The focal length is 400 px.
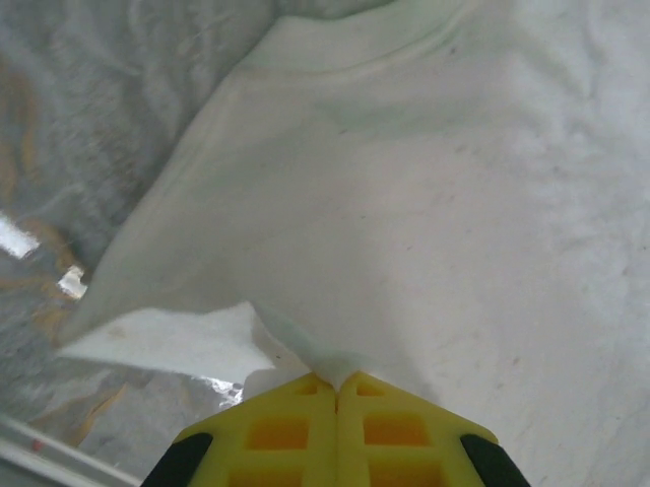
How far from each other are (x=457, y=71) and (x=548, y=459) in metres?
0.376

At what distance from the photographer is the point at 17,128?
15.5 centimetres

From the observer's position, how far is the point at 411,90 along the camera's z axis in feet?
0.687

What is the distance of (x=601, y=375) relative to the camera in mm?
371

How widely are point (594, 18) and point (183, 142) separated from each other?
9.83 inches

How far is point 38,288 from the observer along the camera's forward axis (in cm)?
17.6

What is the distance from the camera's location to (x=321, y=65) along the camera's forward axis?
189 millimetres

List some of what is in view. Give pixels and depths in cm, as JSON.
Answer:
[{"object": "shirt", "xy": [406, 203], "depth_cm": 23.1}]

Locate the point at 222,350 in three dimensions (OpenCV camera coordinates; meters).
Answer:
(-0.058, 0.058, 0.216)

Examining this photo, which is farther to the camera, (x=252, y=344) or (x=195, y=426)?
(x=252, y=344)

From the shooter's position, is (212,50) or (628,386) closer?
(212,50)

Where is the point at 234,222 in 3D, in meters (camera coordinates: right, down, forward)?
(-0.048, -0.011, 0.198)

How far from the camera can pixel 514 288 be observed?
11.32 inches

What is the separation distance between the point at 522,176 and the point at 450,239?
64 millimetres

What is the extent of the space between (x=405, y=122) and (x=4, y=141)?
0.180 m

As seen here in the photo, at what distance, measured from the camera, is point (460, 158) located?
9.23 inches

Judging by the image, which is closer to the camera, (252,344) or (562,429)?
(252,344)

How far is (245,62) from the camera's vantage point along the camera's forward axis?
17.6cm
